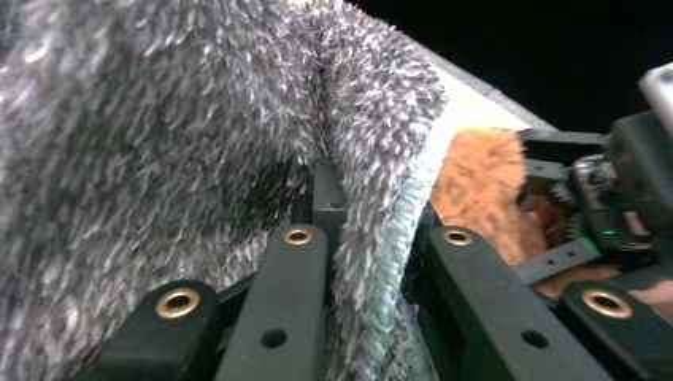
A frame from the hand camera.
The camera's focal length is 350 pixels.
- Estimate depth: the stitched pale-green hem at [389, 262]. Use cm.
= 7.3
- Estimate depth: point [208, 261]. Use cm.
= 10.0
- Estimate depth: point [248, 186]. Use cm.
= 10.6
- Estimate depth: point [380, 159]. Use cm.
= 8.4
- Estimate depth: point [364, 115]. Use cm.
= 9.5
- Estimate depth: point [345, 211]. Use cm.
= 8.6
